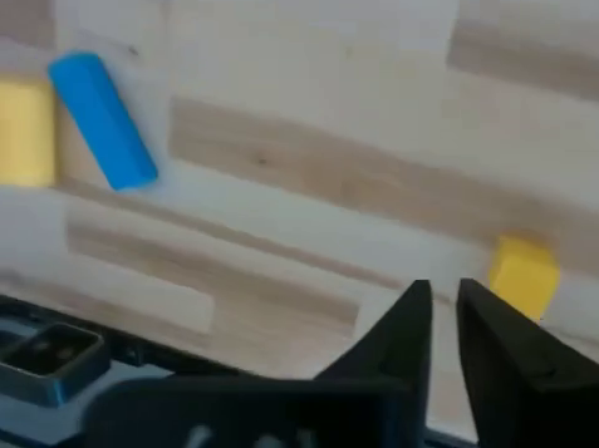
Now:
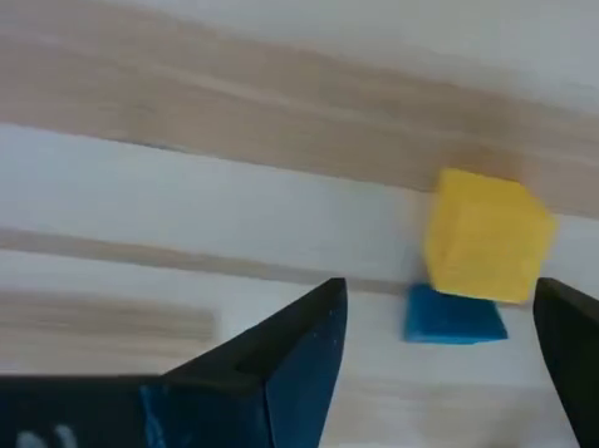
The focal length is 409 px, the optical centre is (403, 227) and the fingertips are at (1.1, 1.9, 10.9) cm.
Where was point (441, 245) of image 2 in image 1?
[491, 280]
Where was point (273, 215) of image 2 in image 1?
[404, 251]
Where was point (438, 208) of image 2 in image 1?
[494, 260]
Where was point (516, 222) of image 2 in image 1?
[536, 270]
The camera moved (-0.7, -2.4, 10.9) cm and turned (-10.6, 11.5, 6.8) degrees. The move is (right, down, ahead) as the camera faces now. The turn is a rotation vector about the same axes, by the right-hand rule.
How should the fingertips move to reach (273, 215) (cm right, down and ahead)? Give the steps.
Match in image 1: (404, 251)
Lens distortion: small
With the camera's turn undone = (404, 251) rotated by (10.6, -11.5, -6.8) degrees = (319, 179)
Shift in x = 319 − 273 = 46 px
Pixels from centre = 319 − 403 = -84 px
Depth = (focal length × move right − pixels from centre × move ahead) ÷ shift = (409 × (-0.7) − (-84) × 10.9) ÷ 46 = (-286.3 − (-915.6)) ÷ 46 = 629.3 ÷ 46 = 13.7 cm
Right of the camera = (x − centre x) × depth ÷ focal length = (273 − 403) × 13.7 ÷ 409 = -4.4 cm
Down from the camera = (y − centre y) × depth ÷ focal length = (215 − 227) × 13.7 ÷ 409 = -0.4 cm
Offset = (right, down, depth) − fingertips = (-4.4, -0.4, 13.7) − (1.1, 1.9, 10.9) = (-5.5, -2.3, 2.8) cm
Between the fingers? no
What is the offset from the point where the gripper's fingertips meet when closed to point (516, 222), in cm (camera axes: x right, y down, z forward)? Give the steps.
Match in image 1: (536, 270)
Lens distortion: small
With the camera's turn undone = (536, 270) rotated by (10.6, -11.5, -6.8) degrees = (449, 183)
Shift in x = 449 − 516 = -67 px
Pixels from centre = 449 − 403 = 46 px
Depth = (focal length × move right − pixels from centre × move ahead) ÷ shift = (409 × (-0.7) − 46 × 10.9) ÷ (-67) = (-286.3 − 501.4) ÷ (-67) = -787.7 ÷ (-67) = 11.8 cm
Right of the camera = (x − centre x) × depth ÷ focal length = (516 − 403) × 11.8 ÷ 409 = 3.3 cm
Down from the camera = (y − centre y) × depth ÷ focal length = (222 − 227) × 11.8 ÷ 409 = -0.1 cm
Offset = (right, down, depth) − fingertips = (3.3, -0.1, 11.8) − (1.1, 1.9, 10.9) = (2.2, -2.0, 0.9) cm
Between the fingers? maybe
